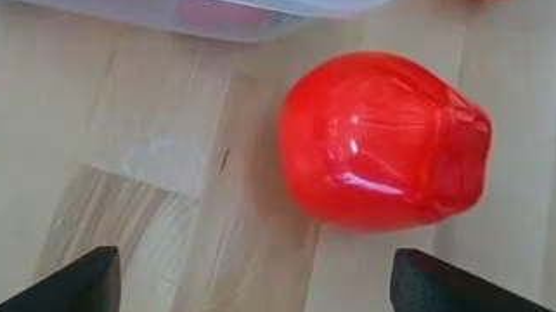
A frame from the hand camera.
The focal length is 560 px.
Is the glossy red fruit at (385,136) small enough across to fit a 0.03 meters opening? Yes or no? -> no
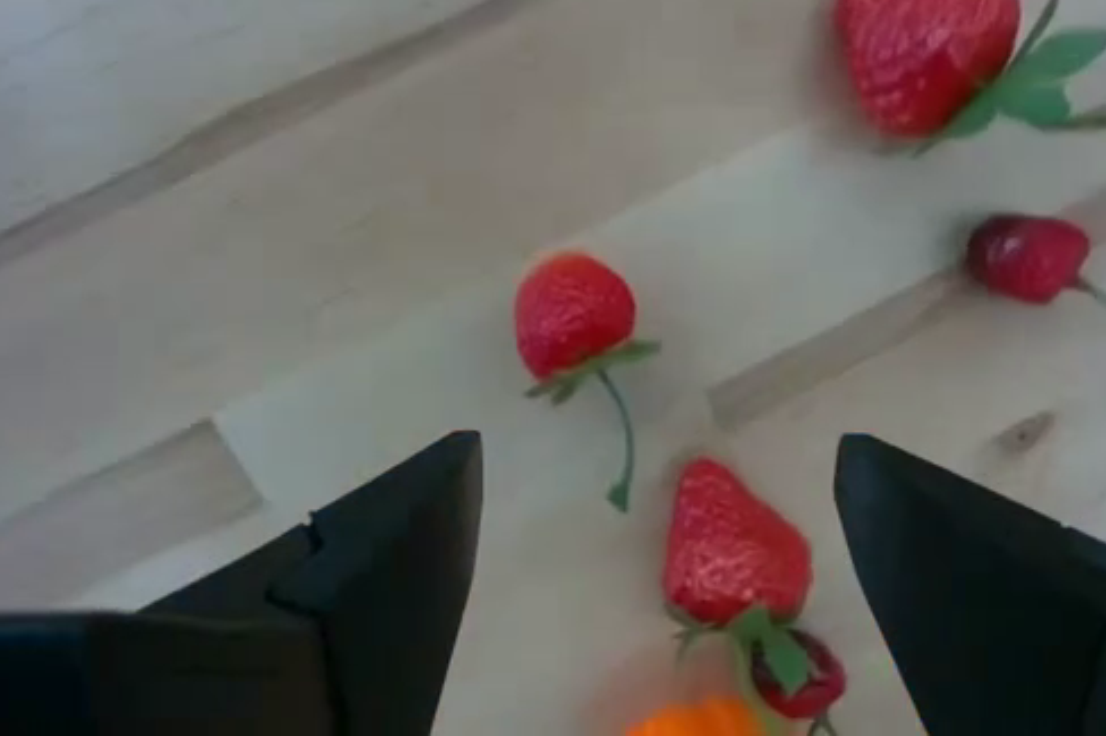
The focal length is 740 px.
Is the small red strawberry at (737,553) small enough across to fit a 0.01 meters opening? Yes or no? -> no
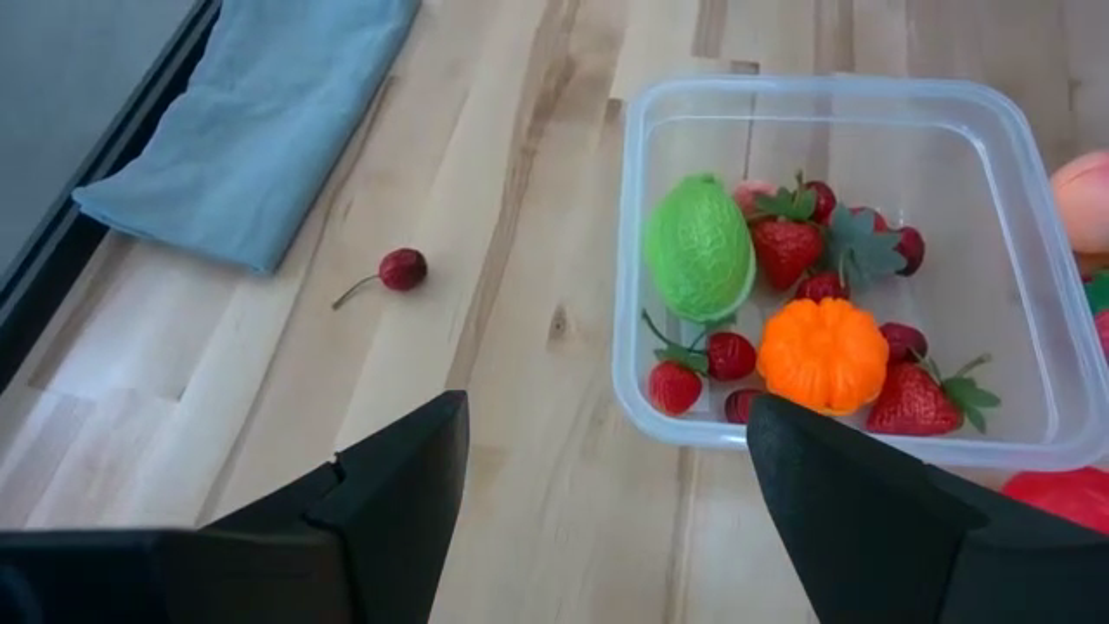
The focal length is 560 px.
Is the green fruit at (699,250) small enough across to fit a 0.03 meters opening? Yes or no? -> no
